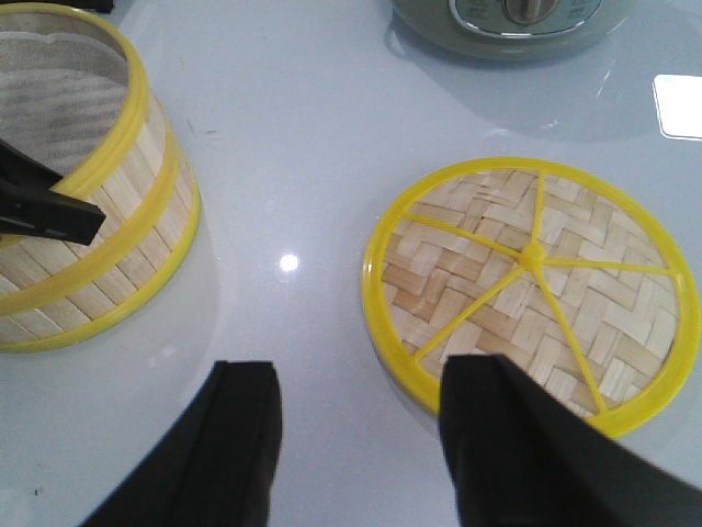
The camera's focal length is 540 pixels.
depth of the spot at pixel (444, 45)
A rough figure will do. It's roughly 20 inches from the lens.
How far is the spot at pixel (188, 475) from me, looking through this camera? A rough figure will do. Its depth is about 3 inches.
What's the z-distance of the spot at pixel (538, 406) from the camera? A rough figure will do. I'd estimate 3 inches.
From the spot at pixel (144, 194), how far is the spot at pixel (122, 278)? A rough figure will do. Close to 2 inches.
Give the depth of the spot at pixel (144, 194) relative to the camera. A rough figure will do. Looks like 14 inches.
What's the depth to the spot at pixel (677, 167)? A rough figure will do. Its depth is about 17 inches.
